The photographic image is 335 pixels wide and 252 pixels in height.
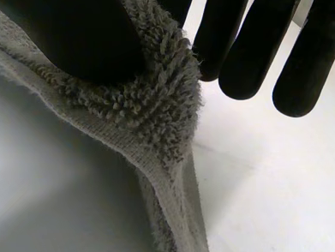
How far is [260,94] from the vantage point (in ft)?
1.107

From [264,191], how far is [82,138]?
0.425 feet

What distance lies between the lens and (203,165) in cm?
22.5

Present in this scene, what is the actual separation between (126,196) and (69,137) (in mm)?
46

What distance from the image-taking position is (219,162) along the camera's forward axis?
23.6 cm

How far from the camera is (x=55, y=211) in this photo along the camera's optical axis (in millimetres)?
159

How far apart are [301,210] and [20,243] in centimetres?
18.6

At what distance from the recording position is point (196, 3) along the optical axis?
0.427m

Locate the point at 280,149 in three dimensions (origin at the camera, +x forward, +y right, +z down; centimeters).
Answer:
(28.5, 9.7, 2.0)

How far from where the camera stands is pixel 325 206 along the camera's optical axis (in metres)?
0.260

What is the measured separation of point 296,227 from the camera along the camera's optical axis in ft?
0.748

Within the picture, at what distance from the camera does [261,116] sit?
30.7cm

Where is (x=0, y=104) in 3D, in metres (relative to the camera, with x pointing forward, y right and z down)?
(0.185, -0.089, -0.012)

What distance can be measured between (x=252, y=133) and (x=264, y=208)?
74 mm

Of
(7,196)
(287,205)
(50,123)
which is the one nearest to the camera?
(7,196)

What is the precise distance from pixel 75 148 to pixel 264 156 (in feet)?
0.491

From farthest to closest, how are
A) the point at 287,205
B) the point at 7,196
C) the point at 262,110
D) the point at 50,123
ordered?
the point at 262,110 > the point at 287,205 > the point at 50,123 > the point at 7,196

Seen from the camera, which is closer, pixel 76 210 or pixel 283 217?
pixel 76 210

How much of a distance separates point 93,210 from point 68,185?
0.058 ft

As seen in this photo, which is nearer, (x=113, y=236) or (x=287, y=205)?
(x=113, y=236)

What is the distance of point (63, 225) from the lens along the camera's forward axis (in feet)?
0.515

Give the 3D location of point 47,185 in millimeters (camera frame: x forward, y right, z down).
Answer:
(166, -57, 28)
